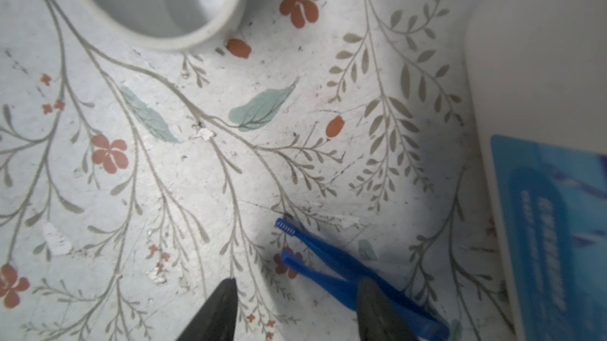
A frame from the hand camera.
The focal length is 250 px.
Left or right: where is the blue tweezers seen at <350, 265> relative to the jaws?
Right.
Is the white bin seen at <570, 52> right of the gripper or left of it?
Right.
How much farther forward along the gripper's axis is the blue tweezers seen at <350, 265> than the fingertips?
Approximately 0.018 m.
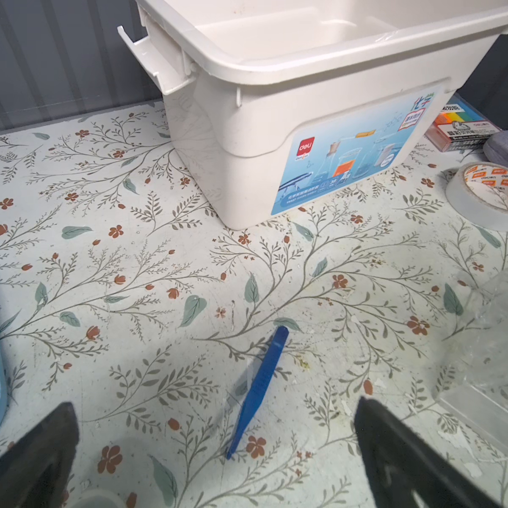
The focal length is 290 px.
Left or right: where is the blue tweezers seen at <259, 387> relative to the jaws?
Right.
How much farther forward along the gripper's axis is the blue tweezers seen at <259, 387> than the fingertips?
Approximately 0.088 m.
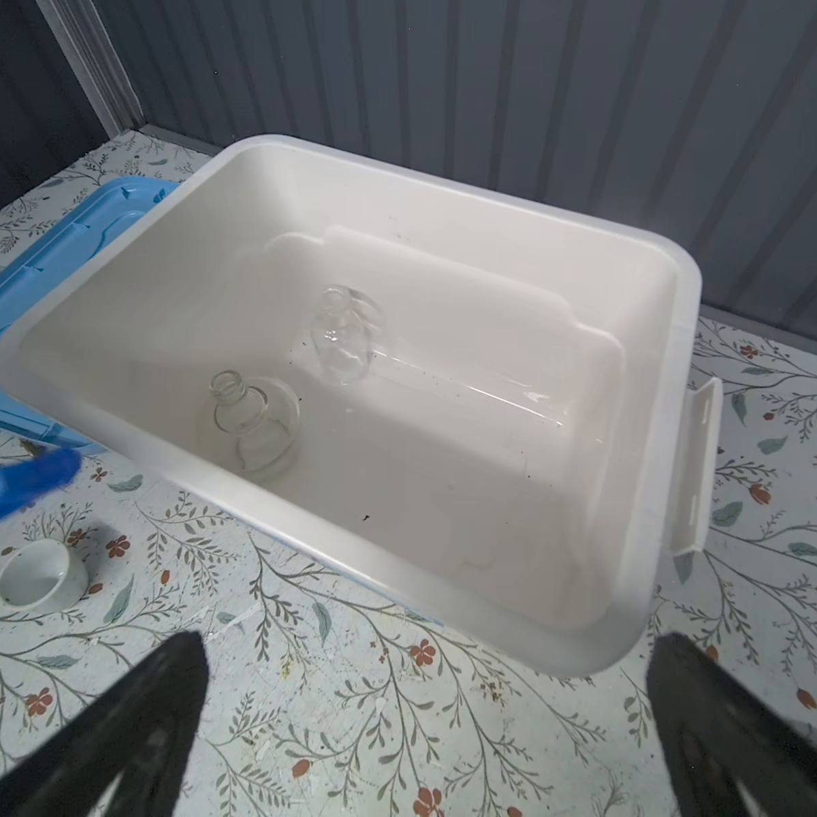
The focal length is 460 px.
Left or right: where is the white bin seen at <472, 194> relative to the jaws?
Right.
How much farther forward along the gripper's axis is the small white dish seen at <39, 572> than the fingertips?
Approximately 0.179 m.
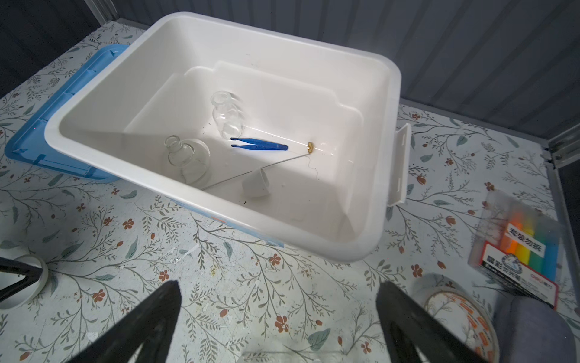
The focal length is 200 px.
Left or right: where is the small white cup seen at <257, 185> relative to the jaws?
Left.
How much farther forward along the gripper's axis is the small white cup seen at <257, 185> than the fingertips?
Approximately 0.221 m.
